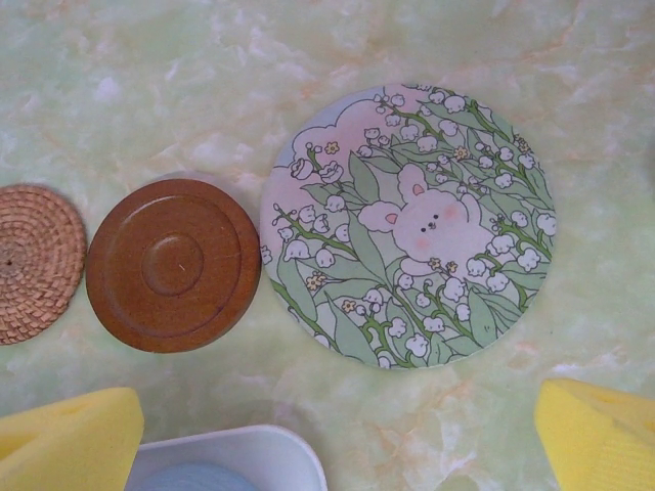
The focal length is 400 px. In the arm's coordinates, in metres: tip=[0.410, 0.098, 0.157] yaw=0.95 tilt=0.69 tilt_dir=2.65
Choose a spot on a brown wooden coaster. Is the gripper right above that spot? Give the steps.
Brown wooden coaster: at (174, 268)
Spot straight below the gripper: (364, 369)
Offset right in the picture ≈ -0.115 m
Offset up in the picture ≈ 0.063 m
Picture right, in the arm's axes = (cos(yaw), sin(yaw)) = (cos(0.95), sin(0.95)) = (0.582, 0.813)
Picture up, in the arm's axes = (-sin(yaw), cos(yaw)) = (-0.813, 0.582)
Move = offset right × picture right + offset up × picture up = -0.115 × (0.582, 0.813) + 0.063 × (-0.813, 0.582) = (-0.118, -0.057) m
Goal = tip + move = (0.410, 0.098) + (-0.118, -0.057) = (0.292, 0.041) m
Distance to move = √((-0.118)² + (-0.057)²) = 0.131 m
Lined up (within 0.02 m)? 0.131 ≥ 0.02, so no
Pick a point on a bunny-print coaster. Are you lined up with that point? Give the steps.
Bunny-print coaster: at (407, 225)
Spot straight below the gripper: (364, 369)
Offset right in the picture ≈ 0.030 m
Offset up in the picture ≈ 0.084 m
Picture right, in the arm's axes = (cos(yaw), sin(yaw)) = (cos(0.95), sin(0.95)) = (0.582, 0.813)
Picture up, in the arm's axes = (-sin(yaw), cos(yaw)) = (-0.813, 0.582)
Move = offset right × picture right + offset up × picture up = 0.030 × (0.582, 0.813) + 0.084 × (-0.813, 0.582) = (-0.051, 0.073) m
Goal = tip + move = (0.410, 0.098) + (-0.051, 0.073) = (0.359, 0.171) m
Distance to move = √((-0.051)² + 0.073²) = 0.089 m
Lined up (within 0.02 m)? 0.089 ≥ 0.02, so no
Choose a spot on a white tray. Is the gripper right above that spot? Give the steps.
White tray: at (267, 454)
Spot straight below the gripper: (364, 369)
Offset right in the picture ≈ -0.055 m
Offset up in the picture ≈ -0.044 m
Picture right, in the arm's axes = (cos(yaw), sin(yaw)) = (cos(0.95), sin(0.95)) = (0.582, 0.813)
Picture up, in the arm's axes = (-sin(yaw), cos(yaw)) = (-0.813, 0.582)
Move = offset right × picture right + offset up × picture up = -0.055 × (0.582, 0.813) + (-0.044) × (-0.813, 0.582) = (0.004, -0.070) m
Goal = tip + move = (0.410, 0.098) + (0.004, -0.070) = (0.414, 0.028) m
Distance to move = √(0.004² + (-0.070)²) = 0.070 m
Lined up (within 0.02 m)? 0.070 ≥ 0.02, so no
